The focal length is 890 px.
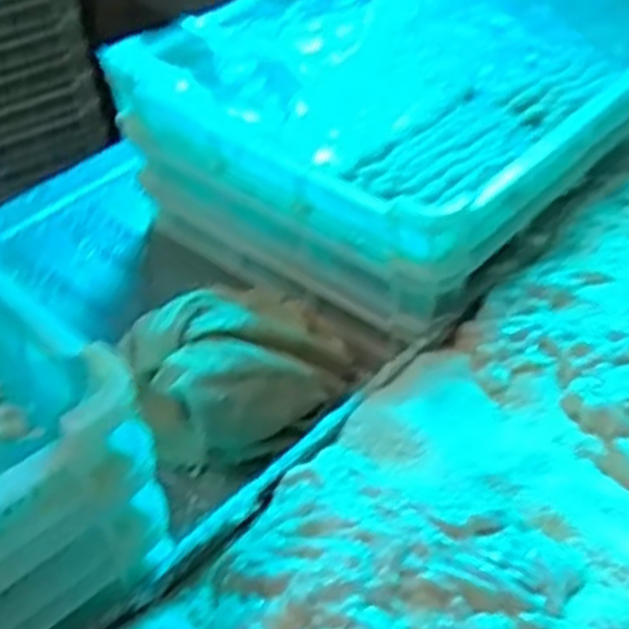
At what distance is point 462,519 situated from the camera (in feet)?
1.799

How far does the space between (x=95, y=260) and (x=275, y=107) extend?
0.798 ft

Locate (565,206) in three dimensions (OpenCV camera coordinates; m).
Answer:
(0.239, -0.099, 0.855)

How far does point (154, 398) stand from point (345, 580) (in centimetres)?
29.7

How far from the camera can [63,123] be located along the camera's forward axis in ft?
6.702

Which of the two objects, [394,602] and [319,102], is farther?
[319,102]

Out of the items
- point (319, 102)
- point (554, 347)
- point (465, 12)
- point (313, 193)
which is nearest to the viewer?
point (554, 347)

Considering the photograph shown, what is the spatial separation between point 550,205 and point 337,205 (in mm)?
217

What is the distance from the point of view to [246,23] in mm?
955

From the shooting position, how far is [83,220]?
1.013 m

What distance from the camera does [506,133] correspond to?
0.840 m

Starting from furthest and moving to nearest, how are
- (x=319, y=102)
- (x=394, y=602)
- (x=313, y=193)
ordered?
(x=319, y=102)
(x=313, y=193)
(x=394, y=602)

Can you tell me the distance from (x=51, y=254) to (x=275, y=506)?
1.563 feet

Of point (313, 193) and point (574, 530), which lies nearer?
point (574, 530)

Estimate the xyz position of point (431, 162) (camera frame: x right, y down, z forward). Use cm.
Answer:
(10.5, -12.9, 80.7)

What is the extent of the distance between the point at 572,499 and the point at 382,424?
15.0 cm

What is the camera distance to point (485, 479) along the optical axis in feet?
1.942

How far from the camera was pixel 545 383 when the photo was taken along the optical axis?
0.683 metres

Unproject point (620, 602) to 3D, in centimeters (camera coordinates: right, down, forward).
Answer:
(18.5, 17.4, 50.9)

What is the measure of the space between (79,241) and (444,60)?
1.406ft

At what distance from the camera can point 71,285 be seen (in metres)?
0.930

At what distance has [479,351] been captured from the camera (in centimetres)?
71.1

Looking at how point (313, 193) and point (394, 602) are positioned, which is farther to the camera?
point (313, 193)
